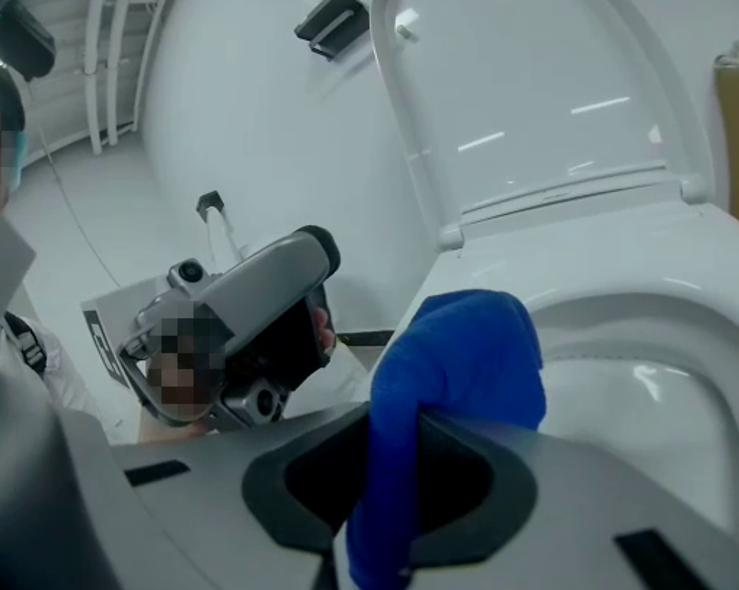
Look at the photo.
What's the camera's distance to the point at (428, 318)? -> 11.1 centimeters
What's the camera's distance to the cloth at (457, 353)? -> 10.1 centimeters
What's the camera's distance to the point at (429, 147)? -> 29.5 centimeters
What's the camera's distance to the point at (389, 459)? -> 8.4 centimeters
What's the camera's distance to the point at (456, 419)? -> 7.7 centimeters
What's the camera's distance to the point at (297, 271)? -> 8.9 centimeters
